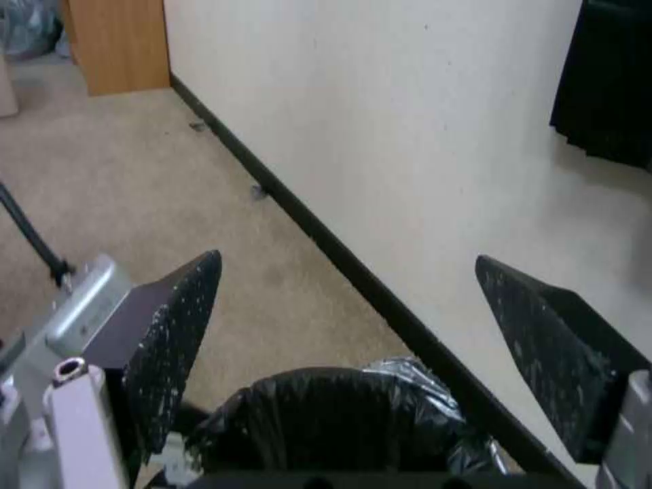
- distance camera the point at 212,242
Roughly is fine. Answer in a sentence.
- The distance between the camera and the point at 212,242 comes out to 31 in.
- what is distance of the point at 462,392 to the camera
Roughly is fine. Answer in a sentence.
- The point at 462,392 lies at roughly 23 in from the camera.
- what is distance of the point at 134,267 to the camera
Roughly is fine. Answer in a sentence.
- The distance from the camera to the point at 134,267 is 29 in.
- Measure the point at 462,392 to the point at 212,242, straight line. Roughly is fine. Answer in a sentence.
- The segment joining the point at 462,392 and the point at 212,242 has a length of 23 in.
